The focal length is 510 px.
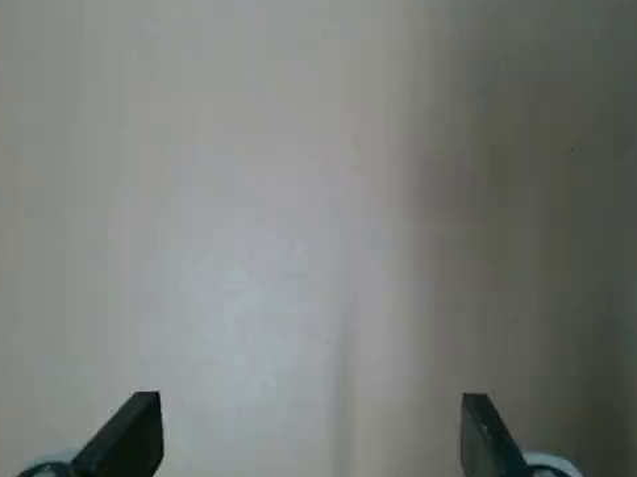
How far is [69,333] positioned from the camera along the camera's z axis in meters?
0.651

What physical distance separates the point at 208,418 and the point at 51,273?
0.871 ft

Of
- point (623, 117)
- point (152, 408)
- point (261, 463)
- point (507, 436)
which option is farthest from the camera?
point (261, 463)

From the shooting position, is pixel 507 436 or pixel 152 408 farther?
pixel 152 408

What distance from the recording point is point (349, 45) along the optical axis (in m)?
0.603

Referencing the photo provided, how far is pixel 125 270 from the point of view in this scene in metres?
0.640

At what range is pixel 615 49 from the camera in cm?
58.6

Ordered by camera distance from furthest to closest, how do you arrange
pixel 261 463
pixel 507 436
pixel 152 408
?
pixel 261 463 → pixel 152 408 → pixel 507 436

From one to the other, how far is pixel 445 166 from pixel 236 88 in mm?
268

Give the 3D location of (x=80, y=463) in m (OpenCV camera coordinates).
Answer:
(-0.051, 0.048, 0.111)

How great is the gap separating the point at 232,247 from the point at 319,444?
27.2 cm

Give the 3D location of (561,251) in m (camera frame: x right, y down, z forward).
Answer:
(0.297, 0.016, 0.610)

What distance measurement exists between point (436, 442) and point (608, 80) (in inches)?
19.32

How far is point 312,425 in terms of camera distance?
644mm

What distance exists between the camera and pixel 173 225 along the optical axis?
2.074 ft

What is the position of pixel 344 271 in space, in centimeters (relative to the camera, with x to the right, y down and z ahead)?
(3.2, 4.0, 62.6)

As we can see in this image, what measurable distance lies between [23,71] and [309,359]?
0.493 meters

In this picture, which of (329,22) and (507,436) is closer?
(507,436)

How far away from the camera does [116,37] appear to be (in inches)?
24.27

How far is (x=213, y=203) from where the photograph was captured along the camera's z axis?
2.058 ft

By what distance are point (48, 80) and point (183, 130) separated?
0.572ft

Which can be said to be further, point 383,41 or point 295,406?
point 295,406

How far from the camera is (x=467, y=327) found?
62.4 centimetres
